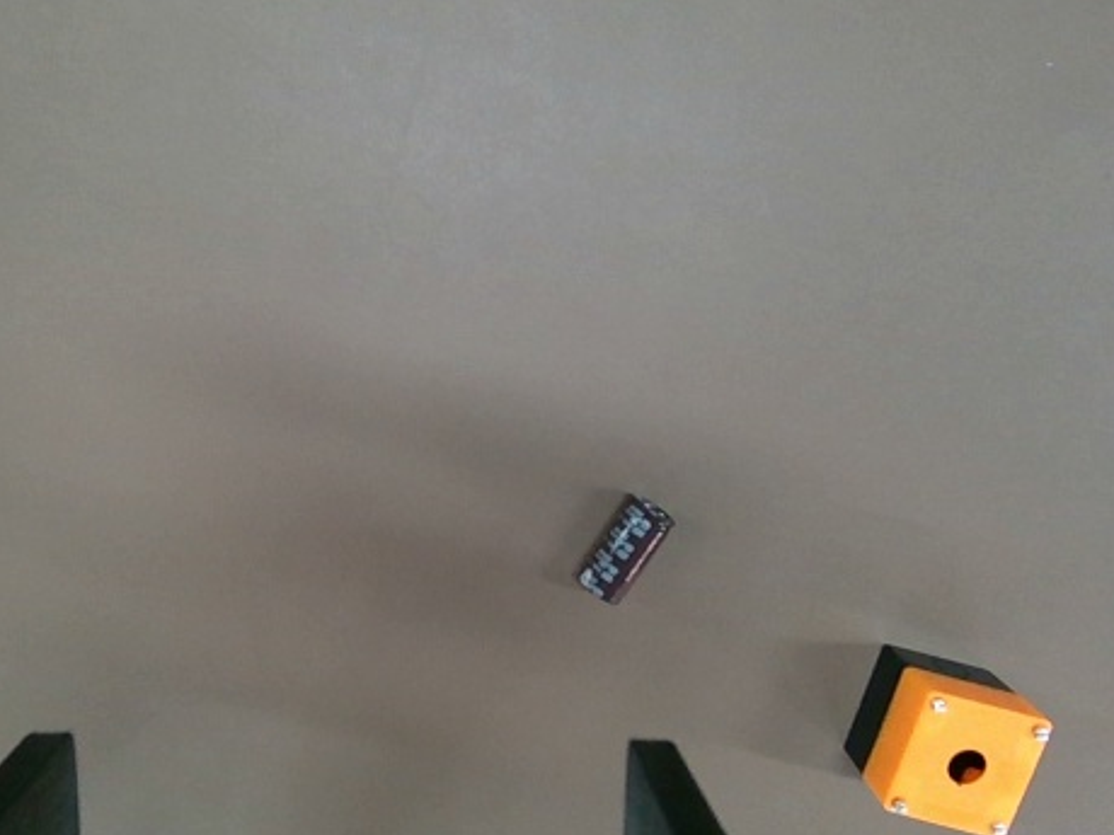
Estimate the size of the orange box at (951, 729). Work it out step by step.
Physical size ≈ 9.5 cm
Edge pixels: (919, 819), (974, 669)
Apparent size = sqrt((974 - 919)^2 + (819 - 669)^2) = 160 px
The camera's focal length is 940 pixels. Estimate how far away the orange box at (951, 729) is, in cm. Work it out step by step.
Depth = focal length * physical size / apparent size = 940 * 9.5 / 160 = 55.8 cm
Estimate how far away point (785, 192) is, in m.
0.528
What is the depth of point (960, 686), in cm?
53.6
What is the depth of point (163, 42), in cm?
53.3
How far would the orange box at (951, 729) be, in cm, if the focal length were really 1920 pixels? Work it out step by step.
Depth = focal length * physical size / apparent size = 1920 * 9.5 / 160 = 114.0 cm
